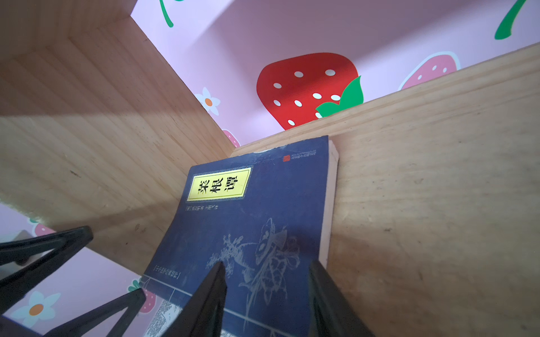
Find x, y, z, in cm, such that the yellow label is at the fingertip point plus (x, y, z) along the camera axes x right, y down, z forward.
[-4.5, -3.0, 10.1]
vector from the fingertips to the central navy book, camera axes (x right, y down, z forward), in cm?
[-0.9, -1.2, 5.6]
